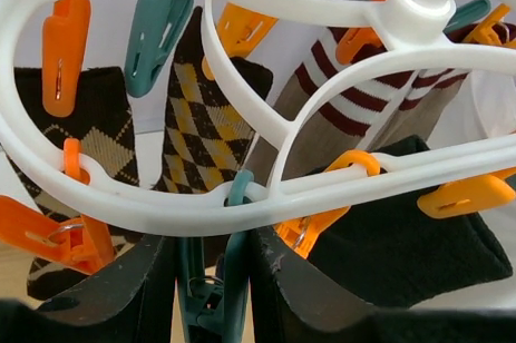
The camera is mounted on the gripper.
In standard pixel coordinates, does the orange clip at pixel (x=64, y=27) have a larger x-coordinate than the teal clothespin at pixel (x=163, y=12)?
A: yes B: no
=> B: no
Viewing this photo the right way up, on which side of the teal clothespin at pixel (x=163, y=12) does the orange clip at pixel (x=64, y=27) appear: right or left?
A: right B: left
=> B: left
